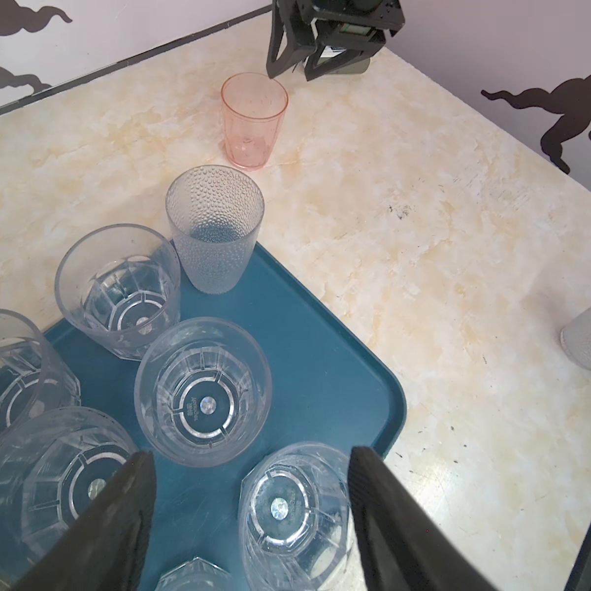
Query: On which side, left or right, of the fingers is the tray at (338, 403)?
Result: right
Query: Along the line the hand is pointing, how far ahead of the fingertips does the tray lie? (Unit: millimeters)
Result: 157
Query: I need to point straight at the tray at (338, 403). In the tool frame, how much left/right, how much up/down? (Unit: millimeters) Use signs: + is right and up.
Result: [82, -137]
